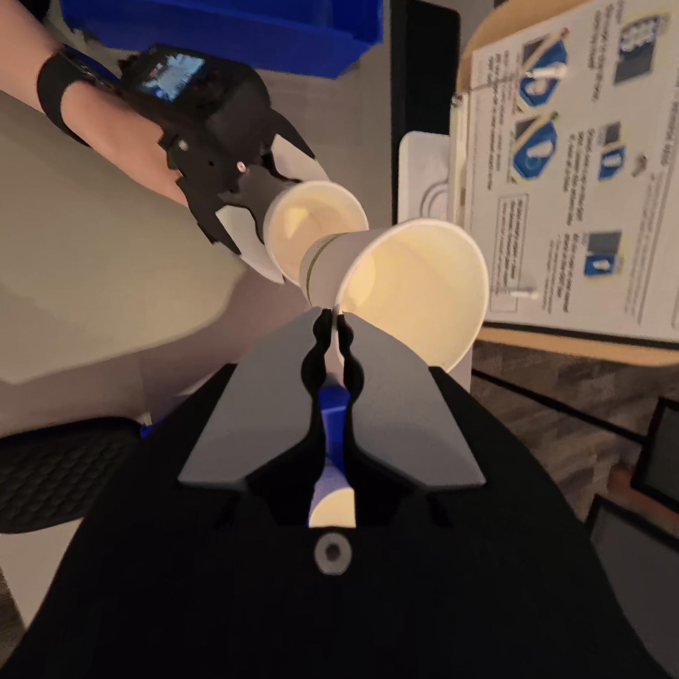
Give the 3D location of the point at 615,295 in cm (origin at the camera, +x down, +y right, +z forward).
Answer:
(-4.0, 25.4, 28.8)

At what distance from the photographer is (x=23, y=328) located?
345 millimetres

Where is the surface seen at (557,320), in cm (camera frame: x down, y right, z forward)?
(-1.9, 22.7, 32.5)

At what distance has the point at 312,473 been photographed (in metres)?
0.075

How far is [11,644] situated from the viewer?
3.483 feet

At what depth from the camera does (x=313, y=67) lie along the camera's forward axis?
376 millimetres

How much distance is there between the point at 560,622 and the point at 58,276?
475 millimetres

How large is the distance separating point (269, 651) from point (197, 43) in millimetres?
467

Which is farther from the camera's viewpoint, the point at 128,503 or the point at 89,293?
the point at 89,293

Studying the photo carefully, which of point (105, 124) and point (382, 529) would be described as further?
point (105, 124)

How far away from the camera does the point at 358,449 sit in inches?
2.75

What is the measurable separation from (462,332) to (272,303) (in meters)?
0.320

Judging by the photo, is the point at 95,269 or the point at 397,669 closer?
the point at 397,669

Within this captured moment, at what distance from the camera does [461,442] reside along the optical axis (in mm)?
72

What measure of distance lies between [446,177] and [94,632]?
587 mm

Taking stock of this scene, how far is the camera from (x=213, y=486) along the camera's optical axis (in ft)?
0.202

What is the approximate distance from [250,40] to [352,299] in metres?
0.314

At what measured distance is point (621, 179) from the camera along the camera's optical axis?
0.269 metres

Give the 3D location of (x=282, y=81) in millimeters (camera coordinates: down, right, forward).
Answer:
(-324, -72, 389)

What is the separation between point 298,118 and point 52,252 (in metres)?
0.335

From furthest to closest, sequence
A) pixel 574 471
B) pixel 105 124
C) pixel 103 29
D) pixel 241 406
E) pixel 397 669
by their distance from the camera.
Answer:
pixel 574 471 → pixel 103 29 → pixel 105 124 → pixel 241 406 → pixel 397 669

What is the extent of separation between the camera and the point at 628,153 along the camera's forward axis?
0.263 metres

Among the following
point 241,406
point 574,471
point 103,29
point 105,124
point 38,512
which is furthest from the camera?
point 574,471
